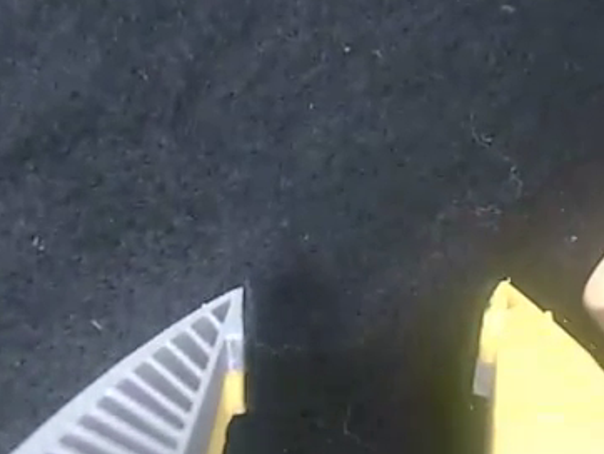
For point x=354, y=186 and point x=584, y=423, which is farther from the camera?
A. point x=354, y=186
B. point x=584, y=423
A.

